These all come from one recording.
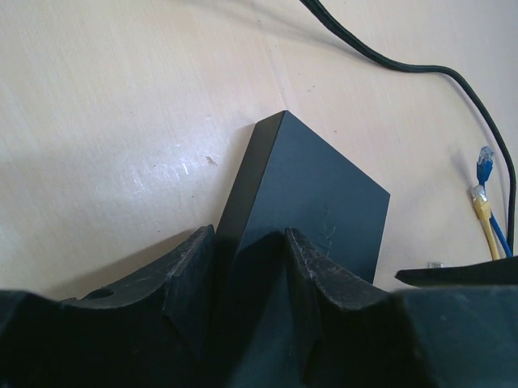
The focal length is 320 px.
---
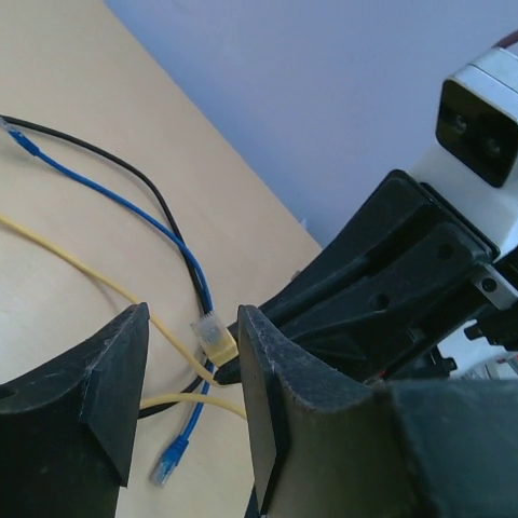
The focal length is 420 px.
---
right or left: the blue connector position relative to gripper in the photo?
Left

